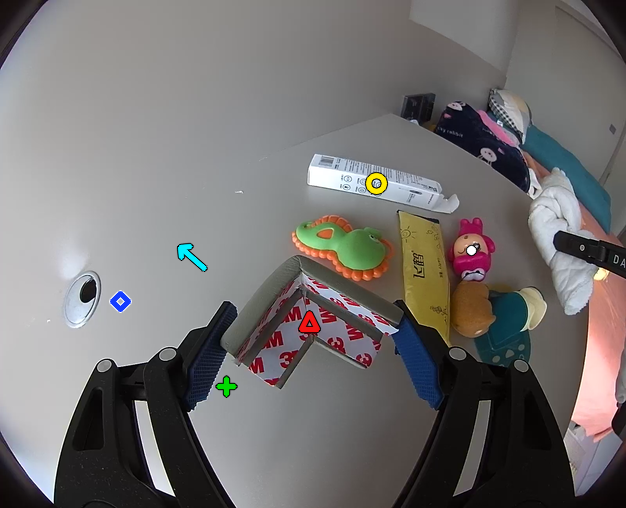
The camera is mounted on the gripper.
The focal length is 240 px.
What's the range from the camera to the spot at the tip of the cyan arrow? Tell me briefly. Depth: 7.8in.
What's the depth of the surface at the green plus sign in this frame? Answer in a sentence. Its depth is about 5.2in.
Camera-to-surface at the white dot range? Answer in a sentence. I'd say 6.8in.
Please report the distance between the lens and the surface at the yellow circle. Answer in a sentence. That's 9.3in.
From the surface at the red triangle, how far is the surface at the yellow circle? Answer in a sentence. That's roughly 6.8in.
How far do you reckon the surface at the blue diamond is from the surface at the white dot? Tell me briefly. 12.2in
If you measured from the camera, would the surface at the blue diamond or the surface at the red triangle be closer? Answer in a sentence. That's the surface at the red triangle.
